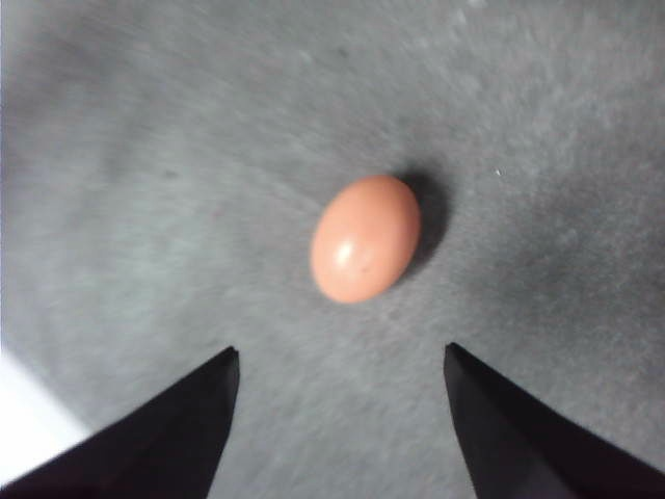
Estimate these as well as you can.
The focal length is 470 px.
To be level with the egg, the gripper must still advance 75 mm.
